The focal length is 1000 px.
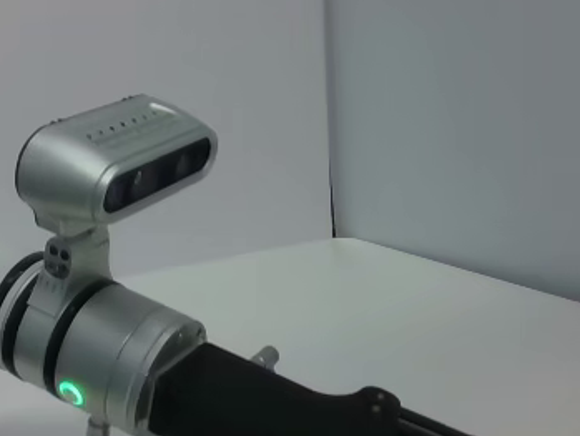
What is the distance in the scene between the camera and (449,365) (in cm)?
66.2

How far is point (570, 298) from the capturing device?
31.65 inches

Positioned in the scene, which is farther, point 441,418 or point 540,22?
point 540,22

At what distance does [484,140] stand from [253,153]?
24.1cm

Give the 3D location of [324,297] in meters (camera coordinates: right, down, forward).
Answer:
(0.029, 0.066, 0.839)

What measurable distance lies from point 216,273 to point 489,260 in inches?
9.75

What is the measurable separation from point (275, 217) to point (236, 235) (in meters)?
0.046

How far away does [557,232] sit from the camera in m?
0.804

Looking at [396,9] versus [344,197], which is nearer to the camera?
[396,9]

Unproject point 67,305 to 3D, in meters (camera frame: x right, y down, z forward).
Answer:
(-0.096, 0.038, 0.430)

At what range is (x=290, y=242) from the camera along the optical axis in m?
1.029

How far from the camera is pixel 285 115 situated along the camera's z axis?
1000 mm

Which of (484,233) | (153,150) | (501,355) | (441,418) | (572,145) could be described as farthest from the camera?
(484,233)

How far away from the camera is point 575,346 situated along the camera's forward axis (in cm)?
68.7

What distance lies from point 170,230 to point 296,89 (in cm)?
19.0

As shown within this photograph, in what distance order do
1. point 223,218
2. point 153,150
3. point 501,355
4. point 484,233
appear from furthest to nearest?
point 223,218
point 484,233
point 501,355
point 153,150

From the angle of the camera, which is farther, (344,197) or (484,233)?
(344,197)

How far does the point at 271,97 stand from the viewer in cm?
99.0

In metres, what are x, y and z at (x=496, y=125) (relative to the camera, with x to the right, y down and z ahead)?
(0.169, -0.076, 0.839)

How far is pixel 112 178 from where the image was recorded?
395 mm

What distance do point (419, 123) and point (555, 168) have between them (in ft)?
0.537

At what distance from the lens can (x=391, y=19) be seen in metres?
0.928

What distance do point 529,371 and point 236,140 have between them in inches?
16.83
